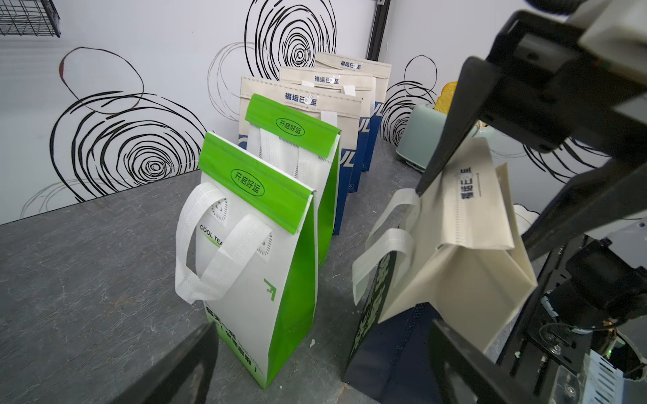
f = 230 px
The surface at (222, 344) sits 0.320 metres from the camera.
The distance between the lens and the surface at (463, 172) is 0.152 metres.
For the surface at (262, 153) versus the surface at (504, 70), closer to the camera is the surface at (504, 70).
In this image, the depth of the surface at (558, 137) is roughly 0.148 metres.
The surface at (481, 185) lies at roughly 0.137 metres from the camera.
